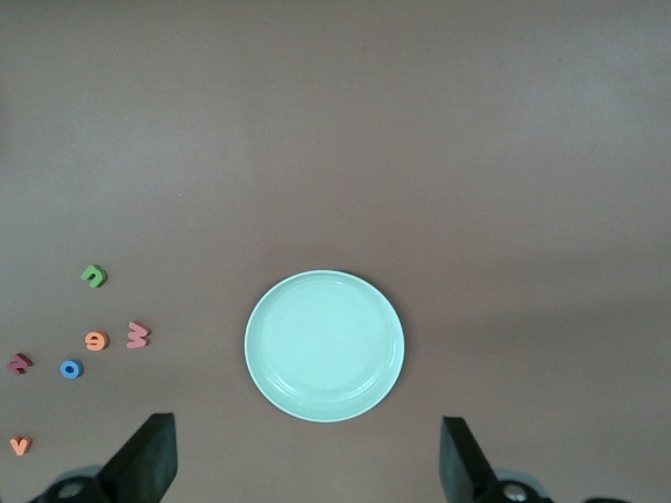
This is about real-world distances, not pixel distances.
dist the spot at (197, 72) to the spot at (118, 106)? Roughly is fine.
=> 11 cm
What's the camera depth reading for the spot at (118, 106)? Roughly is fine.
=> 55 cm
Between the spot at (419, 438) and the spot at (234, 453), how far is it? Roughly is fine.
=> 25 cm
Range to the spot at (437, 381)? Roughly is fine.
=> 58 cm
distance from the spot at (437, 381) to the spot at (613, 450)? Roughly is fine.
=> 25 cm
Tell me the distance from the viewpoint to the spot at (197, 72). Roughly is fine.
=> 54 cm
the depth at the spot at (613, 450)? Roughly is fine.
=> 58 cm
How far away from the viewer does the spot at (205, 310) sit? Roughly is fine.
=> 58 cm
